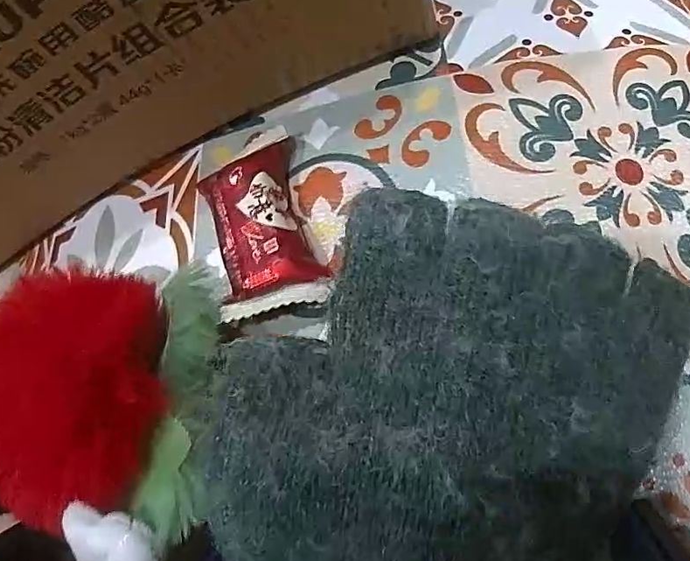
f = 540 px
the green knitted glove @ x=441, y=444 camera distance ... 90 millimeters
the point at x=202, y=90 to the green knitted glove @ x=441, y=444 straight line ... 141 millimeters
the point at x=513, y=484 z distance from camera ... 88 millimeters
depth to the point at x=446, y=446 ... 90 millimeters
